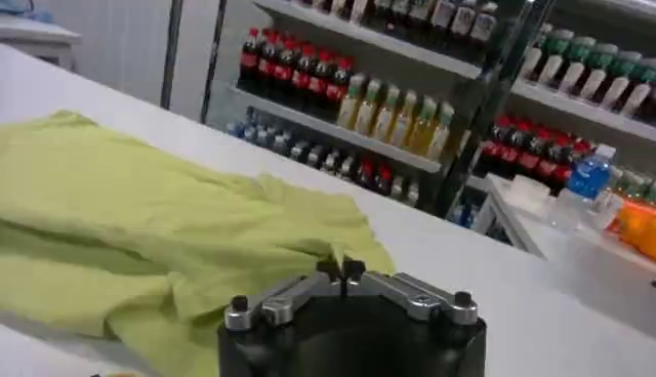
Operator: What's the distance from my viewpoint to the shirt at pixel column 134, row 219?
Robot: The shirt at pixel column 134, row 219 is at a depth of 13.0in.
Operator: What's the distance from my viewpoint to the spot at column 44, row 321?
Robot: The spot at column 44, row 321 is at a depth of 8.2in.
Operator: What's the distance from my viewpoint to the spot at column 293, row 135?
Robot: The spot at column 293, row 135 is at a depth of 59.0in.
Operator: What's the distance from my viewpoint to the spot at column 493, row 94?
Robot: The spot at column 493, row 94 is at a depth of 41.6in.
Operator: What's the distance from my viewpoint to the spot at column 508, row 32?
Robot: The spot at column 508, row 32 is at a depth of 40.1in.
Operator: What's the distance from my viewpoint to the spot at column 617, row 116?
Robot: The spot at column 617, row 116 is at a depth of 43.6in.
